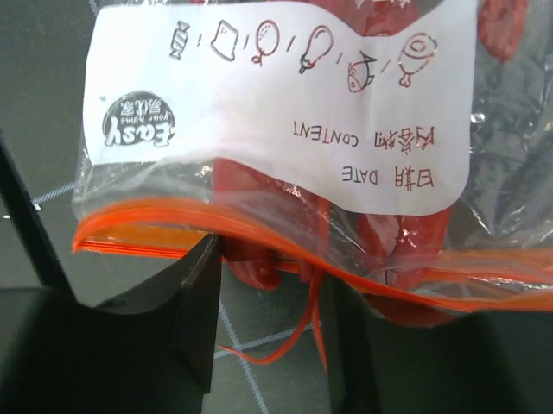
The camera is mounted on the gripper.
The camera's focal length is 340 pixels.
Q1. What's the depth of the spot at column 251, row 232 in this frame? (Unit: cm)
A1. It's 10.1 cm away.

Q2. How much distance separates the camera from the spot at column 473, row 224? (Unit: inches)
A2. 5.4 in.

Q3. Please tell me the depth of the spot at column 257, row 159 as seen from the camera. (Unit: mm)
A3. The depth is 104 mm.

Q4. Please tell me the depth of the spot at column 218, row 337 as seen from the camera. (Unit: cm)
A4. Close to 16.6 cm.

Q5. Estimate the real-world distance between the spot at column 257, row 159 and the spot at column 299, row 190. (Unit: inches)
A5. About 0.6 in.

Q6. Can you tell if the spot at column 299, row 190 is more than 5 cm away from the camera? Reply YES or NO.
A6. YES

